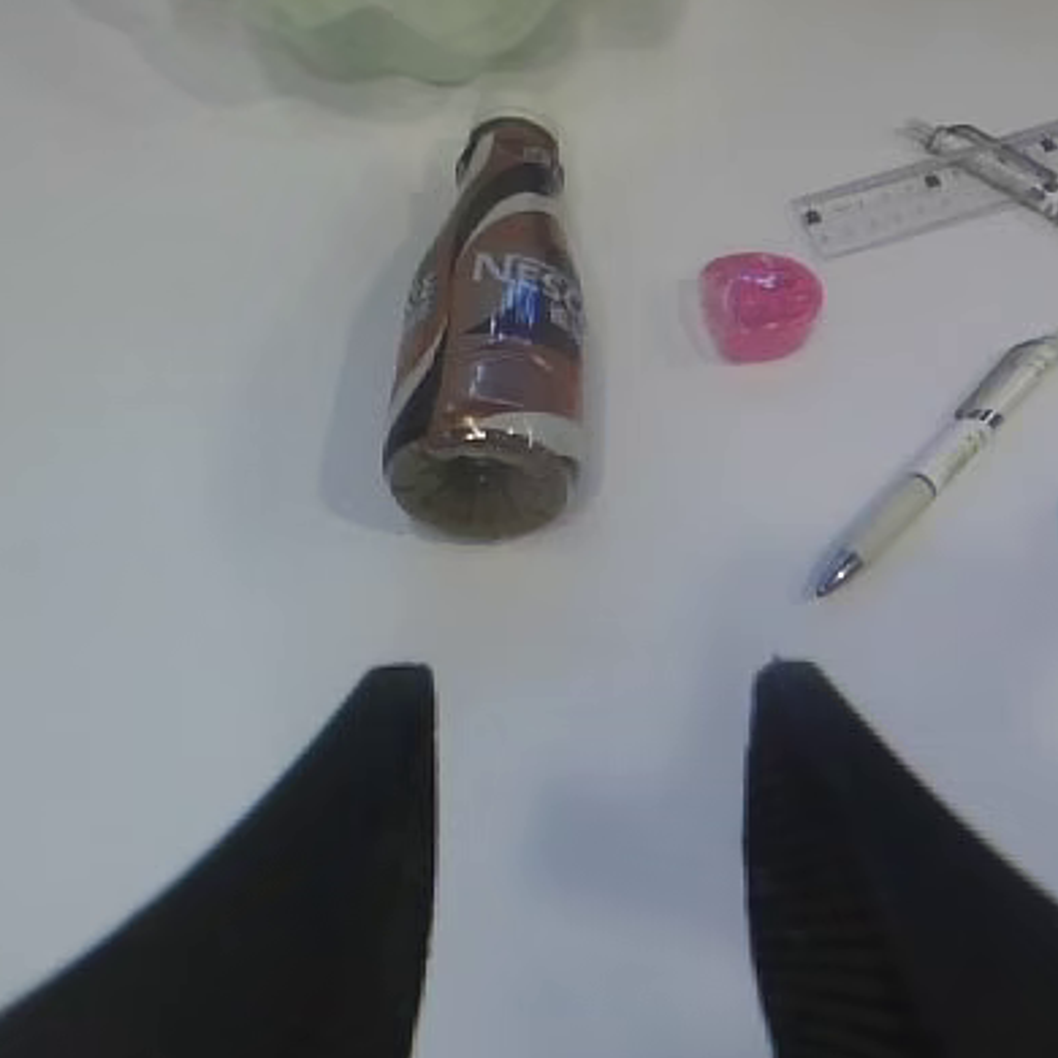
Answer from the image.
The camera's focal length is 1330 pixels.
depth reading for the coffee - 39.0 cm
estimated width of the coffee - 5.6 cm
